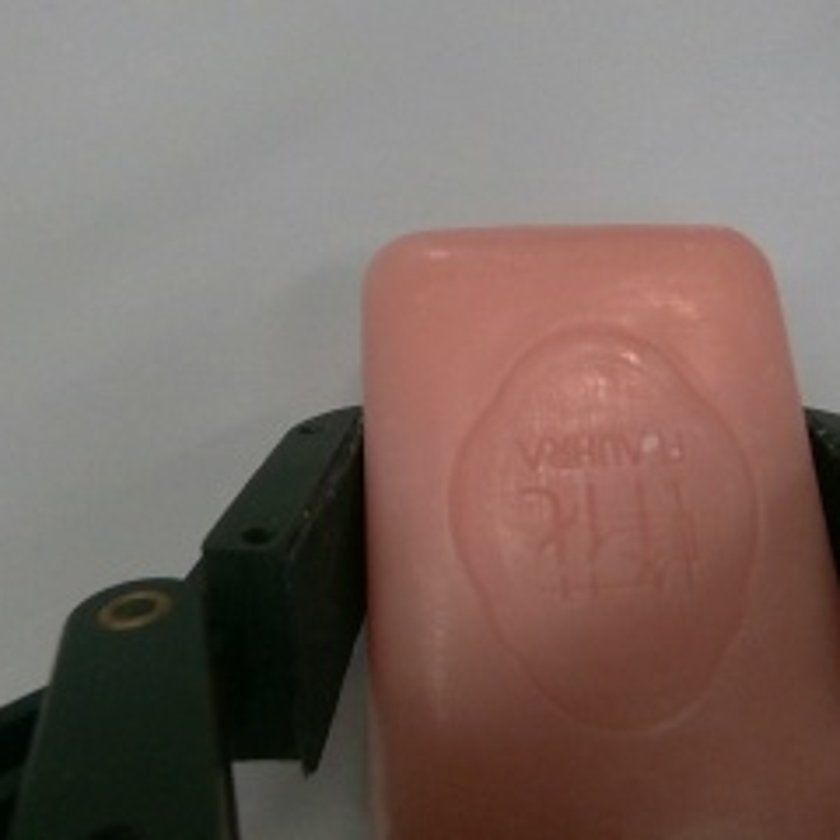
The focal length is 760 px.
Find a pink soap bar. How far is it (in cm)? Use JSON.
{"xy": [617, 698], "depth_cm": 7.2}
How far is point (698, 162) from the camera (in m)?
0.129
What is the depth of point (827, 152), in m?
0.132
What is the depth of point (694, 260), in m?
0.085
